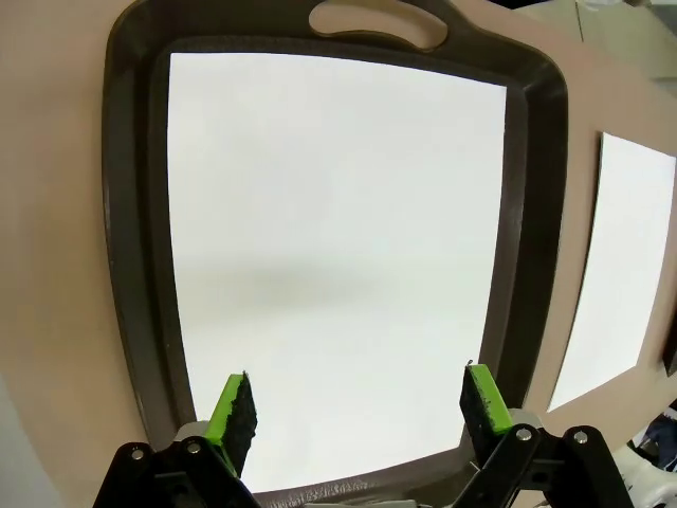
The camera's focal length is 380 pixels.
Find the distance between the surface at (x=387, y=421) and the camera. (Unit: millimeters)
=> 276 mm or so.
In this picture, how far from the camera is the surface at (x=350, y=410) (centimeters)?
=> 26.0 cm or so.
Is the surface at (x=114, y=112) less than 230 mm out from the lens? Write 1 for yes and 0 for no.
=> 1
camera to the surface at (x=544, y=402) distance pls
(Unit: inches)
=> 14.0 in, roughly.
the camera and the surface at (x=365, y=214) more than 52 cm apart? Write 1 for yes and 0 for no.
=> 0
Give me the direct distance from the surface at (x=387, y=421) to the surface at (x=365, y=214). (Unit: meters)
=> It's about 0.160 m.
